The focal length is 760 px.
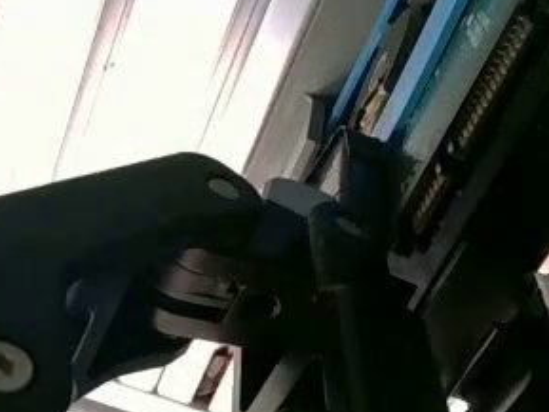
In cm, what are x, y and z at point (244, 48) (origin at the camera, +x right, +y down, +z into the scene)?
(-1.0, -5.3, 26.0)

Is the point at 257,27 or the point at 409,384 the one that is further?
the point at 257,27

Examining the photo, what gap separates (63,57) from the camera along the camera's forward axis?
26.7cm

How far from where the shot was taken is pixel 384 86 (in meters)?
0.177

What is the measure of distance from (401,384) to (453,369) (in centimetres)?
3.5

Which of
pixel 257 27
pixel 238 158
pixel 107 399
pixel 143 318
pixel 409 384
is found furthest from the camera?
pixel 107 399

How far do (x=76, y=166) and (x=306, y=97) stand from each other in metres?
0.089

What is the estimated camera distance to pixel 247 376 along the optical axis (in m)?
0.109

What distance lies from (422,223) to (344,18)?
5.94 inches

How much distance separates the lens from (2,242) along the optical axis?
0.085 metres

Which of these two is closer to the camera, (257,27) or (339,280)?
(339,280)

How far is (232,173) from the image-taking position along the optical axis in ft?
0.384

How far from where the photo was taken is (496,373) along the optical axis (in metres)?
0.120

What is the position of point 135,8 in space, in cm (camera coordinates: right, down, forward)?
(-4.4, -6.4, 25.7)

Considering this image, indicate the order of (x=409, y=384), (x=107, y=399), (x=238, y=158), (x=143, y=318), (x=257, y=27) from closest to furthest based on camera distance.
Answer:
(x=409, y=384) → (x=143, y=318) → (x=257, y=27) → (x=238, y=158) → (x=107, y=399)

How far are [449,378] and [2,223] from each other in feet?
0.227

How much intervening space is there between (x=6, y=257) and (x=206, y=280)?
0.031 m

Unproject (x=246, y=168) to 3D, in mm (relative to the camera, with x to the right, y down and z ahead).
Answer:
(-10, -13, 275)

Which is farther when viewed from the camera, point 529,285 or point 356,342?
point 529,285

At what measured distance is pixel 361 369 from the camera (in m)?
0.083

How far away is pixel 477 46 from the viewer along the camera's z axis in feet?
0.374

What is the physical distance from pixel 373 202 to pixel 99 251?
0.053 metres

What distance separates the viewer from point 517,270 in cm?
10.6
